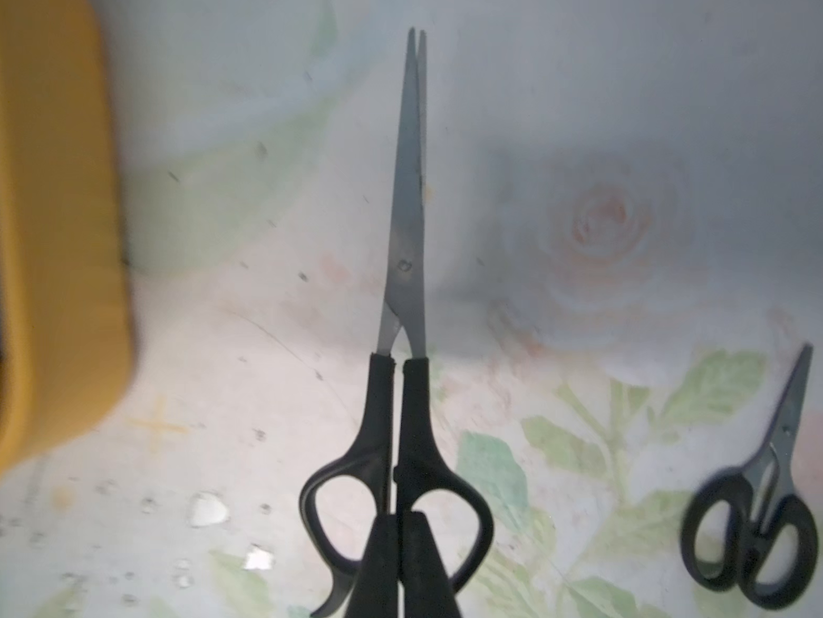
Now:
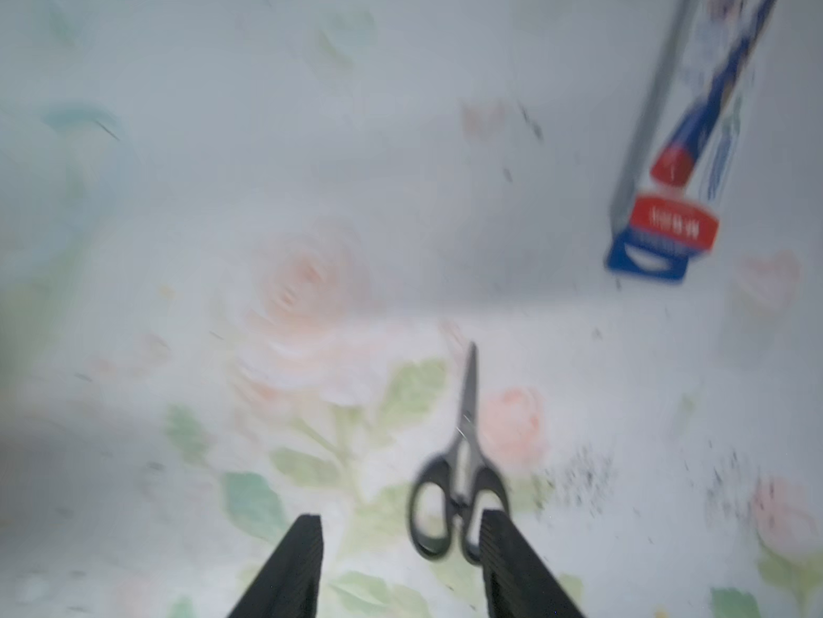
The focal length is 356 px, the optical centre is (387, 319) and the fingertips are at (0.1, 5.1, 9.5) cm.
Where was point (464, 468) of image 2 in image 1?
[763, 492]
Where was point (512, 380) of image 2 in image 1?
out of view
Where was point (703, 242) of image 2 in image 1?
out of view
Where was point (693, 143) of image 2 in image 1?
out of view
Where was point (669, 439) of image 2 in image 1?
out of view
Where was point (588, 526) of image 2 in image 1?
out of view
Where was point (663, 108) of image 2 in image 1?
out of view
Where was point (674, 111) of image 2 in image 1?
out of view
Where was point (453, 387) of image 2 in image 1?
[769, 391]
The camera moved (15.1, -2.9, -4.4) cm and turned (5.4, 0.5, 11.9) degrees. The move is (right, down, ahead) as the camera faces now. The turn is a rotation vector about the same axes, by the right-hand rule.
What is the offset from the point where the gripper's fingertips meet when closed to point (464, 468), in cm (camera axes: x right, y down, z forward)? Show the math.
Same point in image 1: (763, 492)
Lens distortion: small
Without the rotation = (763, 492) rotated by (-5.4, -0.5, -11.9) degrees = (803, 448)
Disparity in x = 803 - 464 = 339 px
Pixels from centre = 803 - 387 = 416 px
Depth = (focal length * move right - pixels from centre * move ahead) / disparity = (356 * 15.1 - 416 * (-4.4)) / 339 = (5375.6 - (-1830.4)) / 339 = 7206 / 339 = 21.3 cm
Right of the camera ≈ 4.6 cm
Down from the camera ≈ 8.3 cm
Offset = (right, down, depth) - fingertips = (4.6, 8.3, 21.3) - (0.1, 5.1, 9.5) = (4.5, 3.2, 11.8) cm
Would closing now pinch that exact spot? no
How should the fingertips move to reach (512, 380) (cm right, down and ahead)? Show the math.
Same point in image 1: out of view, so can't triangulate
Depth by eye ≈ 21.8 cm
Right of the camera ≈ 7.7 cm
Down from the camera ≈ 3.5 cm
Offset = (right, down, depth) - fingertips = (7.7, 3.5, 21.8) - (0.1, 5.1, 9.5) = (7.6, -1.6, 12.3) cm
Would closing now pinch that exact spot? no
